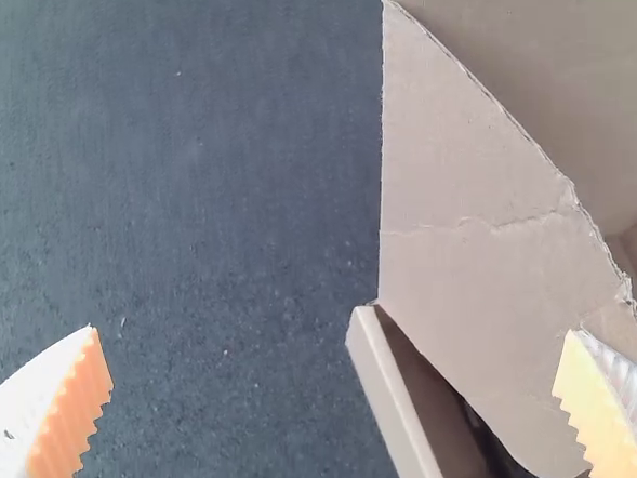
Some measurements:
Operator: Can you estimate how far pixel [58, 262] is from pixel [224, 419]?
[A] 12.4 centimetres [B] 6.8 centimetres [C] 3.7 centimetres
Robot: A
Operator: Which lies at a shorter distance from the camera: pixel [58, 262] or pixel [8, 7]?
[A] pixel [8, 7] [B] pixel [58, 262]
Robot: B
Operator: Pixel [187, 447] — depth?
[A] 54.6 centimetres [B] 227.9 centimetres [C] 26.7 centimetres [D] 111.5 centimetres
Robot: C
